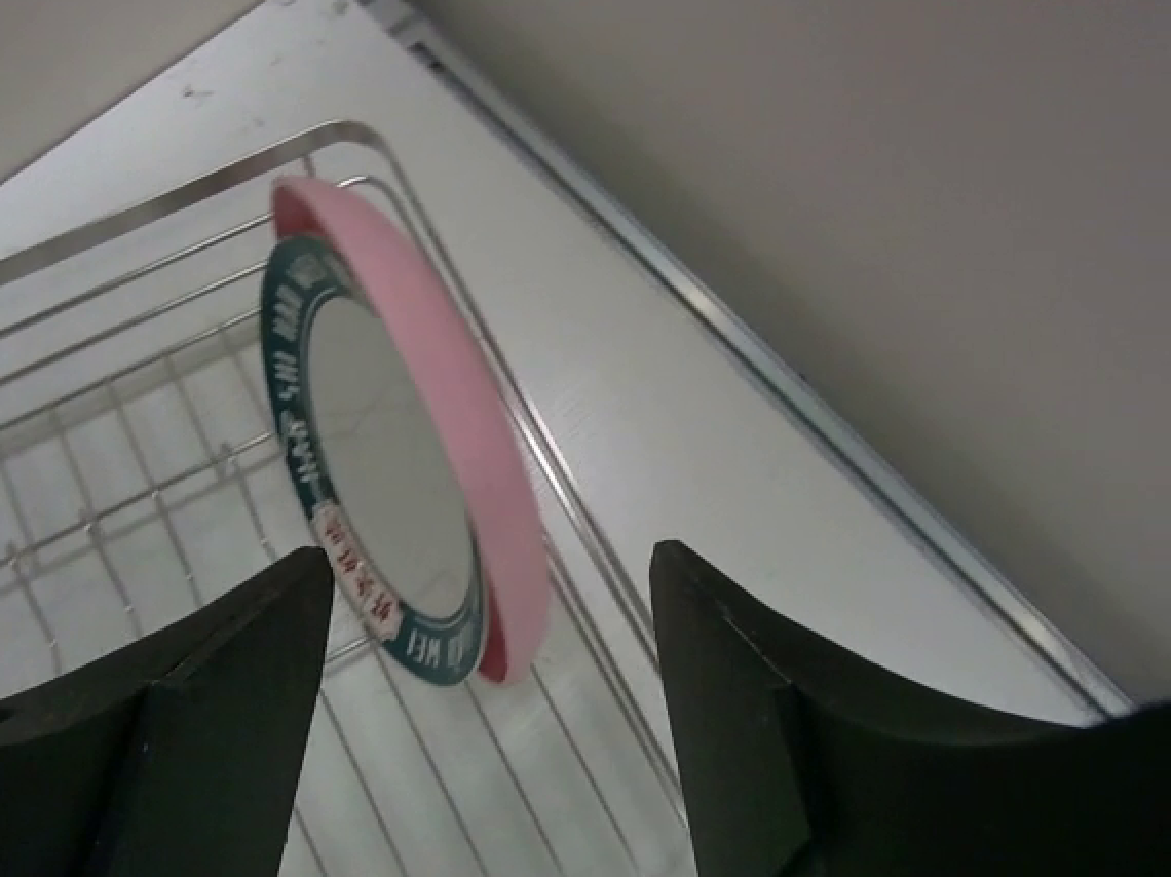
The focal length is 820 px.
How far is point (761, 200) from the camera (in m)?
0.41
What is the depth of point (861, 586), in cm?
41.1
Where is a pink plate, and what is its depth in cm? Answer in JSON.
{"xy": [401, 284], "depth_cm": 22.2}
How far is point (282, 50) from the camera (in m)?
0.47
